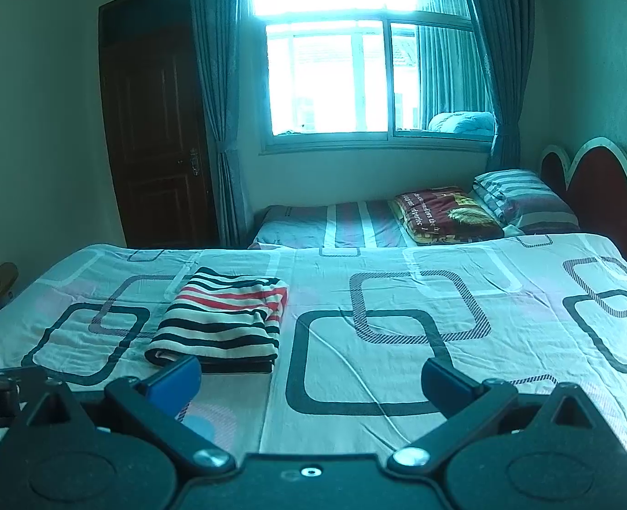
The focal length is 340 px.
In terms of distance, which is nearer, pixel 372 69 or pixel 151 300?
pixel 151 300

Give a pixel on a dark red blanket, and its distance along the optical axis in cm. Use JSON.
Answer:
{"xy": [445, 214], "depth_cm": 165.8}

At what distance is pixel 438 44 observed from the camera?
108.19 inches

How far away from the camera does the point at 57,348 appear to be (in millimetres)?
516

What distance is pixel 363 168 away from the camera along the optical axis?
2.202m

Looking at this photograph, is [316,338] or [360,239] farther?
[360,239]

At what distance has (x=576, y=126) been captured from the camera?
1.606m

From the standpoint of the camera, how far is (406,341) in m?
0.535

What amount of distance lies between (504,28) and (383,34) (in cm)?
83.7

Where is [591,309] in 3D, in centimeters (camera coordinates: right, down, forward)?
(59.6, 10.2, 54.4)

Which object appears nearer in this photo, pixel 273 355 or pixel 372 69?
pixel 273 355

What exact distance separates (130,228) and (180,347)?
7.508 feet

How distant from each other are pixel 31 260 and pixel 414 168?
8.111ft

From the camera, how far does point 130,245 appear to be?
2460 mm

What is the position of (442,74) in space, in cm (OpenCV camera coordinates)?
(126.6, -183.2, 289.2)

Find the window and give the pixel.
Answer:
(330,74)

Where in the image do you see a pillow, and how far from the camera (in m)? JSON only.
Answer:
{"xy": [518, 193], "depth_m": 1.618}

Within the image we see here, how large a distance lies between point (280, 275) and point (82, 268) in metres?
0.582

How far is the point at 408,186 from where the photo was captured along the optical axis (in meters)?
2.222

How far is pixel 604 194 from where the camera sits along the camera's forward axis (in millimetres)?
1348
